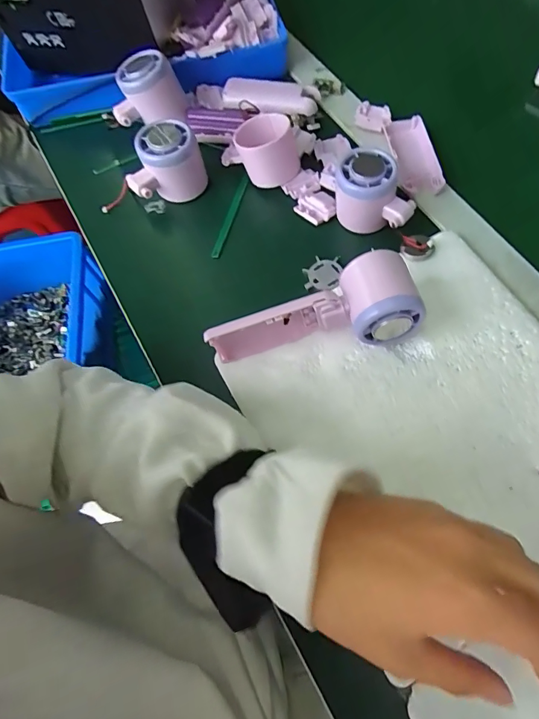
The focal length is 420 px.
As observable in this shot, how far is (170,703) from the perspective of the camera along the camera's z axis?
25.3 cm

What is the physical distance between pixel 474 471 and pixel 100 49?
0.58m

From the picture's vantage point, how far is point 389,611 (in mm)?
176

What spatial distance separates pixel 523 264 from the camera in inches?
14.21

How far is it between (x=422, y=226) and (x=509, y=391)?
0.17 meters

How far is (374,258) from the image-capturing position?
0.31 m

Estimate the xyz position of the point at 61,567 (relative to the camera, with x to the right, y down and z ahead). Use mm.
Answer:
(-137, 141, 301)

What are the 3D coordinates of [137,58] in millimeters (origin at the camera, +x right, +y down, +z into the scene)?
(-125, -301, 450)

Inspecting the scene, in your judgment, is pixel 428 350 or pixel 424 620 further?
pixel 428 350

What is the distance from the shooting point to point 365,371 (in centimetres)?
33.3

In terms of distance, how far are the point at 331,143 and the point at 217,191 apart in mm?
132

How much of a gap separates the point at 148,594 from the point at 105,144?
0.47m

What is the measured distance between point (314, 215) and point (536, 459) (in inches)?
11.66

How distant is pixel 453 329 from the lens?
336 mm

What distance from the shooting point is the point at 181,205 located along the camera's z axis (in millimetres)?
455

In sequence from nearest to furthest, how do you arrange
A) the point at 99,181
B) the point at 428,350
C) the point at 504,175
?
1. the point at 428,350
2. the point at 99,181
3. the point at 504,175

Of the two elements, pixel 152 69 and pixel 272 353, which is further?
pixel 152 69

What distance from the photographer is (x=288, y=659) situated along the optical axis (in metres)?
0.38

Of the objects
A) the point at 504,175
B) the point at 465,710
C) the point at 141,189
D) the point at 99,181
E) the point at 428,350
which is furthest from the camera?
the point at 504,175

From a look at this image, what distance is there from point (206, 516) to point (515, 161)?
41.67 inches

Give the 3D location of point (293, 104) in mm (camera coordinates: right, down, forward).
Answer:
(33, -281, 472)

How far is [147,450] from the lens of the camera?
0.795 ft

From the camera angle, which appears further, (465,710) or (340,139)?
(340,139)
